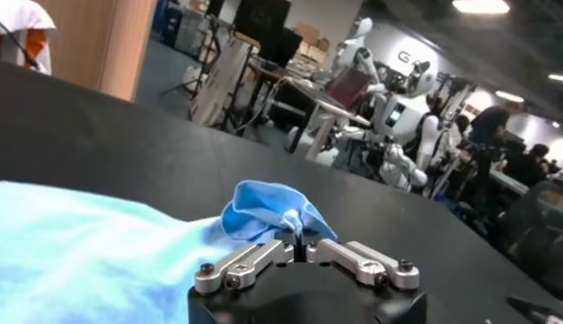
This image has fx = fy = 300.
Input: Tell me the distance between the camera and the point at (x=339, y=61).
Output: 289.8 centimeters.
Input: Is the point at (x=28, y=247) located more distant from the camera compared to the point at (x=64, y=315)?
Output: Yes.
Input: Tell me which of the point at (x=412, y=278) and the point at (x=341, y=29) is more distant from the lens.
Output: The point at (x=341, y=29).
